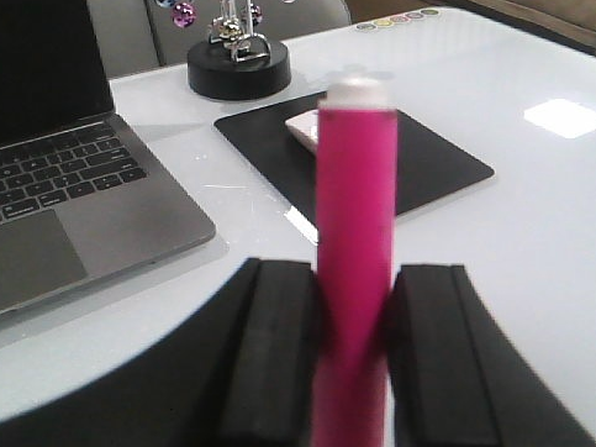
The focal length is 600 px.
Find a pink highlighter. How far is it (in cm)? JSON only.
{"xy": [355, 147], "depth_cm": 10.3}
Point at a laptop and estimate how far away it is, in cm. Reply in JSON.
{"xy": [70, 204], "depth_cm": 42.9}
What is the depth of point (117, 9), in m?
0.784
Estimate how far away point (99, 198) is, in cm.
43.5
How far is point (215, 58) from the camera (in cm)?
60.4
